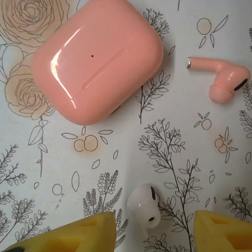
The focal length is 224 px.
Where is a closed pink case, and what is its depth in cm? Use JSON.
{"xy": [96, 60], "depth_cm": 9.7}
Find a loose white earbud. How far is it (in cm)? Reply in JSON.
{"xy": [143, 213], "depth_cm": 12.2}
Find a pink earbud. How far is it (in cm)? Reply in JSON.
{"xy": [222, 77], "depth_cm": 11.0}
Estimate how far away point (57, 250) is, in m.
0.072
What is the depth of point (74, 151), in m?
0.122
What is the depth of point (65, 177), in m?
0.123
